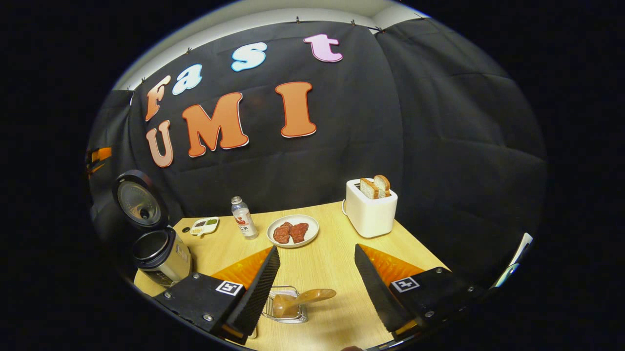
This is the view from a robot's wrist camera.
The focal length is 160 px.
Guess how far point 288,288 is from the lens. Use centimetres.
It's roughly 29.6 centimetres from the lens.

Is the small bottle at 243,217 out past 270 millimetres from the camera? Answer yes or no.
Yes.

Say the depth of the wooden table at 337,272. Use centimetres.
That's 34.0 centimetres.

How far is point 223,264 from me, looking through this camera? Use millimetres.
About 386 millimetres.

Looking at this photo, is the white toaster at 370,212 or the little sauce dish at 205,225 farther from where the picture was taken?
That would be the little sauce dish.

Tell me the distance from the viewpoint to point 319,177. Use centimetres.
75.9 centimetres from the camera.

